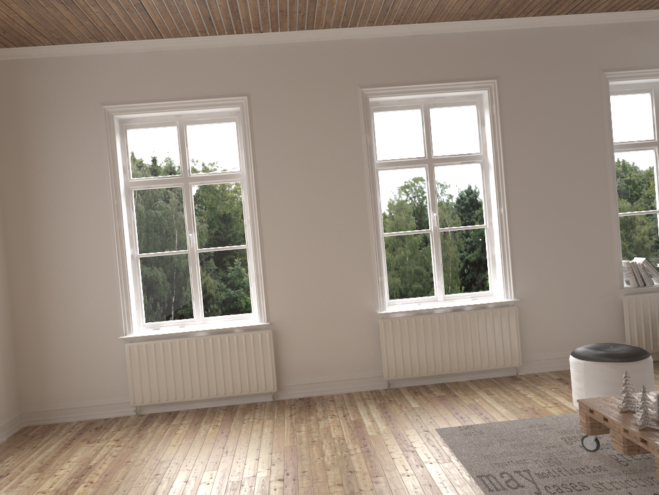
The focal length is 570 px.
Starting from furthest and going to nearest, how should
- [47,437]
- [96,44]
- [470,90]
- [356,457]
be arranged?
1. [470,90]
2. [96,44]
3. [47,437]
4. [356,457]

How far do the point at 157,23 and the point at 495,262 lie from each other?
348 centimetres

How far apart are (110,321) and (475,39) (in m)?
3.95

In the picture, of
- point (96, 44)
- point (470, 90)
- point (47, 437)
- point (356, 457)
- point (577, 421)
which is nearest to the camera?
point (356, 457)

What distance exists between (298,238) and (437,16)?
2.18 metres

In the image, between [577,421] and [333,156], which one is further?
[333,156]

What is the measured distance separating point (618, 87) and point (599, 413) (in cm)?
344

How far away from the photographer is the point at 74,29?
14.3ft

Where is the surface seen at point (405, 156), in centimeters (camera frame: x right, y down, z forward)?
(69, -82, 515)

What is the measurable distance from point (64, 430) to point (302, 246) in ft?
7.88

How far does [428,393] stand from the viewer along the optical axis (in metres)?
4.69

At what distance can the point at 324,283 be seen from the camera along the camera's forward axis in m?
4.91

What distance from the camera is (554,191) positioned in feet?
16.5

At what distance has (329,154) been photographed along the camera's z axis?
16.1 feet

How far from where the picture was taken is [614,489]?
2.80 metres

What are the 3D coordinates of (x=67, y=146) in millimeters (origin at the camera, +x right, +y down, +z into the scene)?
(-2171, -836, 4736)

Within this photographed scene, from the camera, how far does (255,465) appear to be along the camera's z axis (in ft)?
11.5

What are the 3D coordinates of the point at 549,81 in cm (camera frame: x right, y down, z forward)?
(193, -146, 502)

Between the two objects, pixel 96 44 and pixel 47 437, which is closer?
pixel 47 437

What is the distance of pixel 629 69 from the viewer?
5.07 metres

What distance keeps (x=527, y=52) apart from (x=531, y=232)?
1581mm

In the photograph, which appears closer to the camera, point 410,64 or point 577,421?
point 577,421

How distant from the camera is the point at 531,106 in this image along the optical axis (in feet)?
16.5
